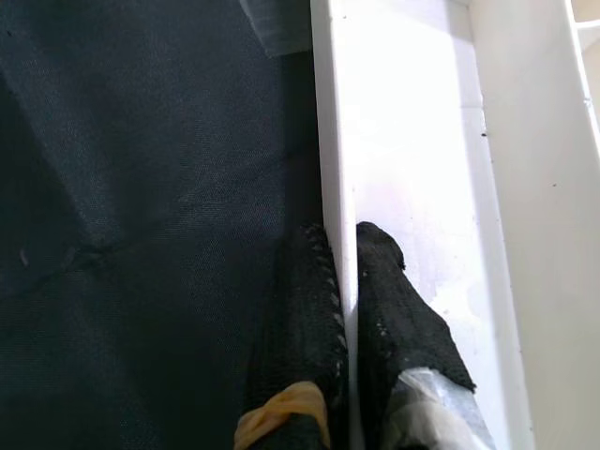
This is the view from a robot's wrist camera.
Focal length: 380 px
true distance the point at (413, 22) to the point at (461, 332) (m): 0.119
estimated depth of the point at (461, 332) (m): 0.126
est. distance the point at (457, 154) to the point at (408, 145) (m): 0.020
depth at the point at (497, 189) (m): 0.139
the point at (462, 201) depth value (m): 0.136
distance from the point at (462, 201) to the point at (497, 189) (m): 0.015
the point at (457, 154) z-depth (m): 0.141
